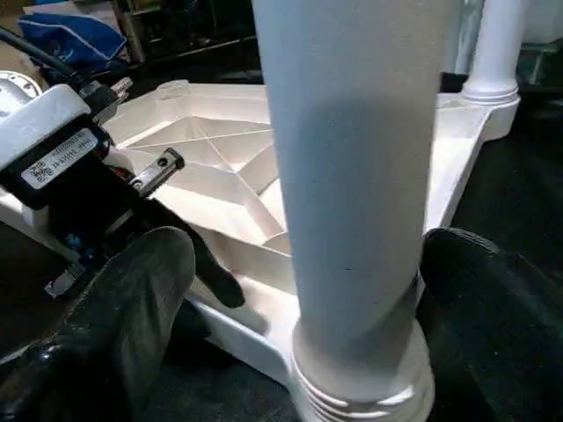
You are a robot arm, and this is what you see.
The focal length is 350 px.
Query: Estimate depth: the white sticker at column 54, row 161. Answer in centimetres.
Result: Approx. 18.0cm
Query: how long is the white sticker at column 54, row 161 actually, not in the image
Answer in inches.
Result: Approx. 1.6in
